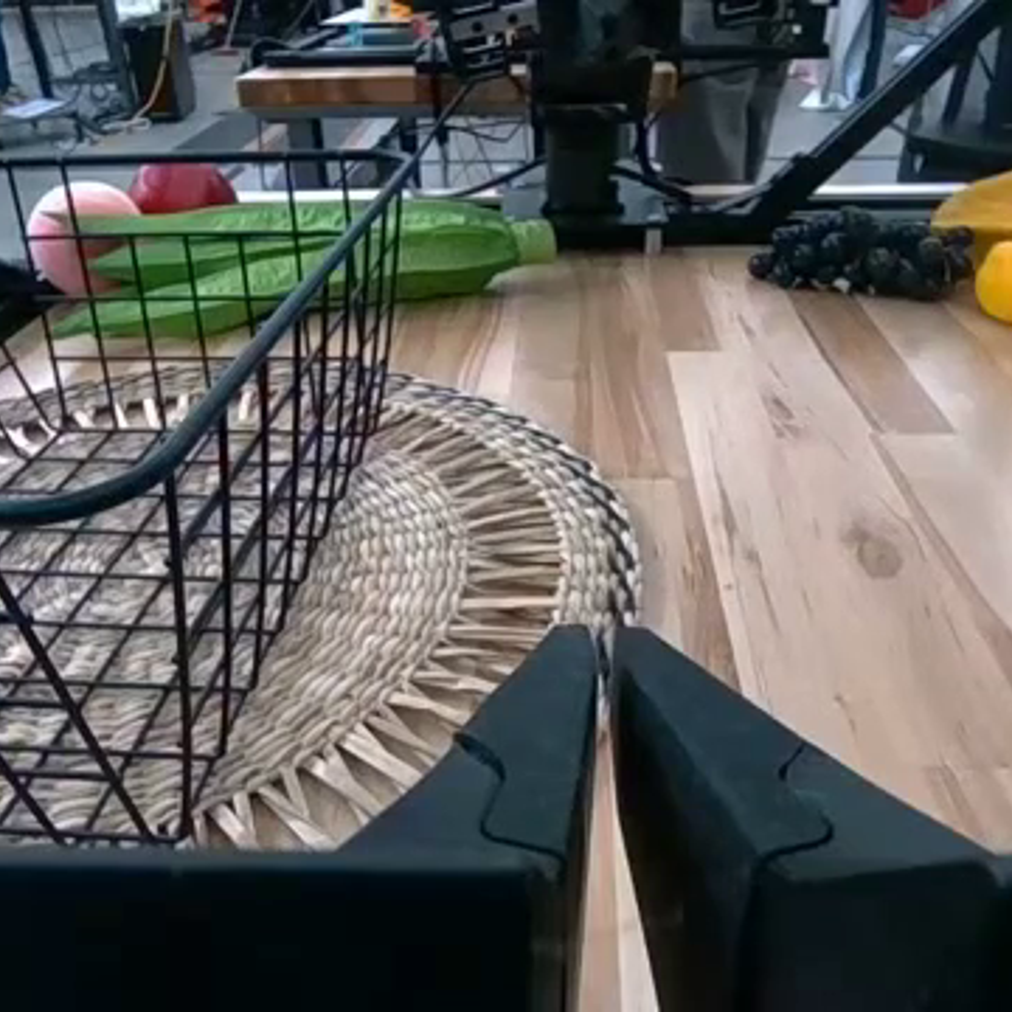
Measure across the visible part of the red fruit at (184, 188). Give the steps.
Actual size ≈ 6.7 cm
Opposite edges: (133, 188), (231, 188)
Size in pixels = 231 − 133 = 98 px
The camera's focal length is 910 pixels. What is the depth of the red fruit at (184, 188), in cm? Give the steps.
Depth = focal length × actual size ÷ size in pixels = 910 × 6.7 ÷ 98 = 62.2 cm
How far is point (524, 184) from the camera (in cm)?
75.5
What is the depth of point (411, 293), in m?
0.608
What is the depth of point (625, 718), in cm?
9.1
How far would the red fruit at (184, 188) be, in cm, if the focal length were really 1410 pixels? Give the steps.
Depth = focal length × actual size ÷ size in pixels = 1410 × 6.7 ÷ 98 = 96.4 cm
